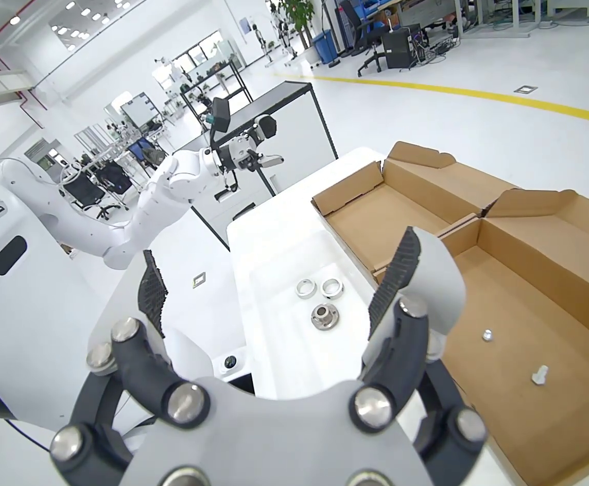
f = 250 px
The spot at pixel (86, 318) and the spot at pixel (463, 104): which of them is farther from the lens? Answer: spot at pixel (463, 104)
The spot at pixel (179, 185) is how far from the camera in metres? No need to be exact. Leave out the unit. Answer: 0.5
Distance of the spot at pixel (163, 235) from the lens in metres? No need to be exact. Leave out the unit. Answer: 2.6
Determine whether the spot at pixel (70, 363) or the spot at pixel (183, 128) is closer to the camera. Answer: spot at pixel (70, 363)
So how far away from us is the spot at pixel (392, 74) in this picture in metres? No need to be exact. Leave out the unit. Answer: 3.1
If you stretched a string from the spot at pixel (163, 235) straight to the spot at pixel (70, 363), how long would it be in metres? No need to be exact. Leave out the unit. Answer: 2.6
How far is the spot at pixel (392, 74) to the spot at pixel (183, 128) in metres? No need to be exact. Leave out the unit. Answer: 4.0
